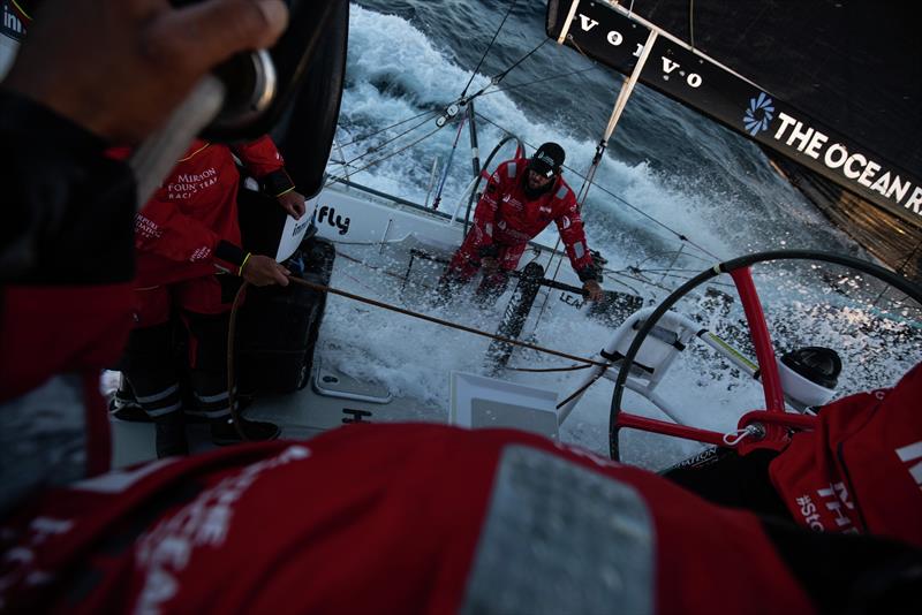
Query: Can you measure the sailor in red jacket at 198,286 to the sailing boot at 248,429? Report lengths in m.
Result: A string stretched from the sailor in red jacket at 198,286 to the sailing boot at 248,429 would measure 0.78 m.
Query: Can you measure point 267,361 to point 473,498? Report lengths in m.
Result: A string stretched from point 267,361 to point 473,498 would measure 2.24 m.
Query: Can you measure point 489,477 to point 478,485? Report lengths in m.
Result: A string stretched from point 489,477 to point 478,485 would measure 0.02 m.
